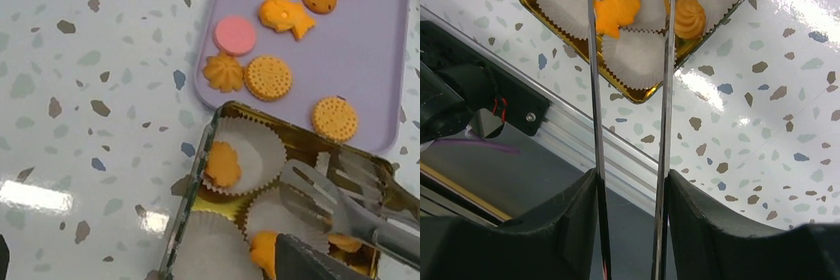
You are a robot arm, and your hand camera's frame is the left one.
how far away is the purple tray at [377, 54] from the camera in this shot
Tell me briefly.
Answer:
I'd say 20.0 inches.
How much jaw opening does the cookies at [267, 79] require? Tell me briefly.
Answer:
I'd put it at 2.0 inches.
